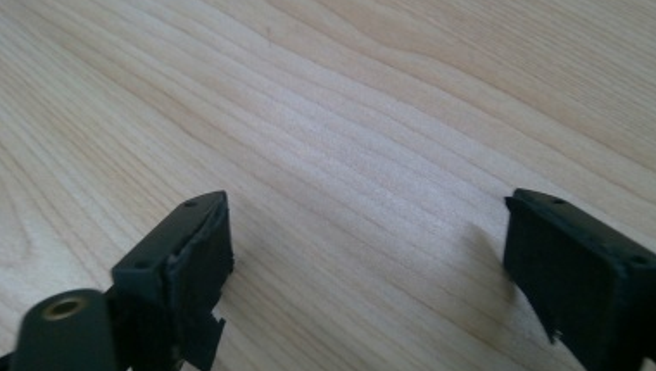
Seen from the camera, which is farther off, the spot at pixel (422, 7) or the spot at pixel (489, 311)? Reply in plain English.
As for the spot at pixel (422, 7) and the spot at pixel (489, 311), the farther away is the spot at pixel (422, 7).
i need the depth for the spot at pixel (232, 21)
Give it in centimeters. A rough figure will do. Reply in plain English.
Relative to the camera, the spot at pixel (232, 21) sits at a depth of 14 cm.
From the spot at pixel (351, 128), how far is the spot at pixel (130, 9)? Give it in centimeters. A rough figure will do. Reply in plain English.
distance from the spot at pixel (351, 128) to the spot at pixel (130, 9) is roughly 10 cm
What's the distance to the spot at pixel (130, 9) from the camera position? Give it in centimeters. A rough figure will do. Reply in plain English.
In camera coordinates, the spot at pixel (130, 9) has a depth of 14 cm.
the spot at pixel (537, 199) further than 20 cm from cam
no
